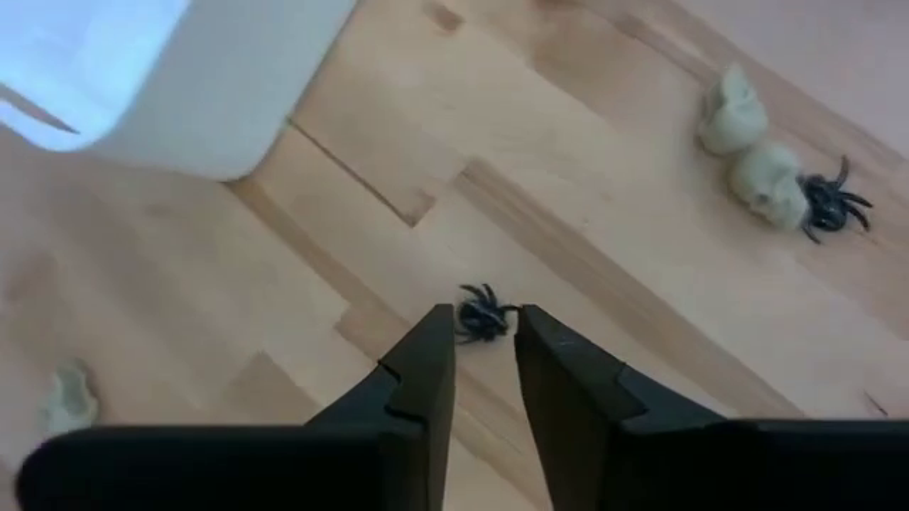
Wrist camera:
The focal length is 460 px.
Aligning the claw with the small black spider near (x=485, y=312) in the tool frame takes 0.3 centimetres right and 3.7 centimetres down.
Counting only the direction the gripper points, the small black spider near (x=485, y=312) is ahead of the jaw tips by 7.8 centimetres.
